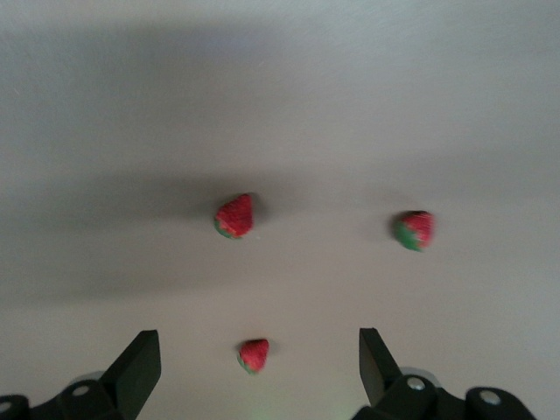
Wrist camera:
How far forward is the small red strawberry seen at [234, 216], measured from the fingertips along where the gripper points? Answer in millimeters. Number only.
120
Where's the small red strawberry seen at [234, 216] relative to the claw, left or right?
left
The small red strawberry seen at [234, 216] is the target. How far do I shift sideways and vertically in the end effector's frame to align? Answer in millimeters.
left: 27 and up: 42
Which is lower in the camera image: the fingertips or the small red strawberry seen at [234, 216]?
the fingertips
